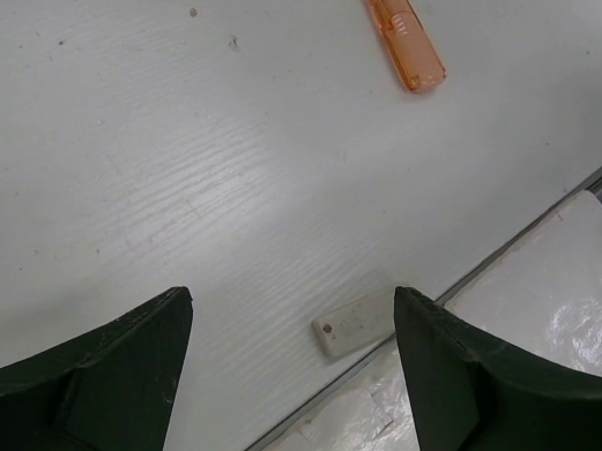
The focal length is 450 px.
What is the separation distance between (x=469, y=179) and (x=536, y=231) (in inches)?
2.09

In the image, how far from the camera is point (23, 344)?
0.188 m

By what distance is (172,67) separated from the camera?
24.3 centimetres

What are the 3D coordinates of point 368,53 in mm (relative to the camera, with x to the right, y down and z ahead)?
(41, -105, 281)

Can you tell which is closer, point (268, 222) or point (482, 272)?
point (268, 222)

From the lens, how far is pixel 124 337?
0.321 feet

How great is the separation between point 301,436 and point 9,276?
0.148 metres

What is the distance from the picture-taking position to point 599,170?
12.14 inches

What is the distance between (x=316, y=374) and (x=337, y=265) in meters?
0.056

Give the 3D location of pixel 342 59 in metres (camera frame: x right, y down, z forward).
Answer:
(0.025, -0.099, 0.274)

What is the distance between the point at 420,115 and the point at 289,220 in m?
0.110

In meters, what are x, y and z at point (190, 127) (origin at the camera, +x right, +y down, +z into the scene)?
(-0.057, -0.050, 0.236)

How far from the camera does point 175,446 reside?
0.192m

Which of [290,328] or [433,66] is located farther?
[433,66]

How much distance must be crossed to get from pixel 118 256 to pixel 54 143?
2.45 inches

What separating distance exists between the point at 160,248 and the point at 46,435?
0.496 ft

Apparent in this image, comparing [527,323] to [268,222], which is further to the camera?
[527,323]

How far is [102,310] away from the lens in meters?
0.200

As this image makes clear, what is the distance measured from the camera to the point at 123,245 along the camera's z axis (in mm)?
210

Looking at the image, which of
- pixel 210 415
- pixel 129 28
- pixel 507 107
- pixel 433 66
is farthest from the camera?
pixel 507 107

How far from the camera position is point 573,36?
0.338 m

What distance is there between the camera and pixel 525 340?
252 mm

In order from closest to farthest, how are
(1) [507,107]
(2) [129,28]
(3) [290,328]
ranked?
1. (3) [290,328]
2. (2) [129,28]
3. (1) [507,107]
